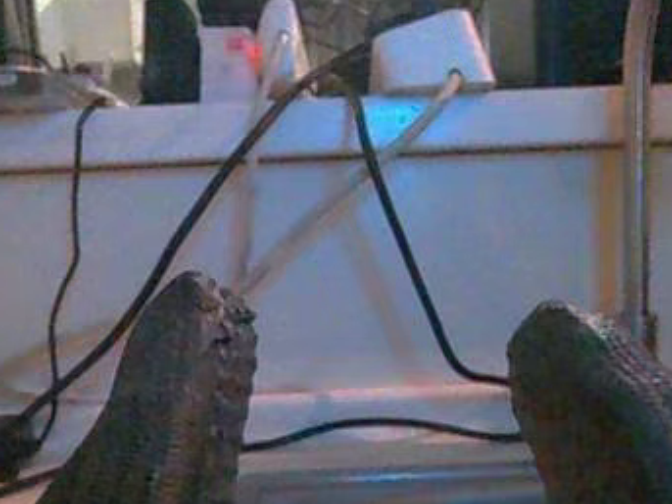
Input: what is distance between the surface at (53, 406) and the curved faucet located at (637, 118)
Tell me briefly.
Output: I get 0.416 m.
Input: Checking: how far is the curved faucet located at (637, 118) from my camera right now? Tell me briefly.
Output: The camera is 0.494 m from the curved faucet located at (637, 118).
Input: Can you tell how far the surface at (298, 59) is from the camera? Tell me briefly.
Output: 0.545 m.
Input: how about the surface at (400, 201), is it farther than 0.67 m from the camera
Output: No
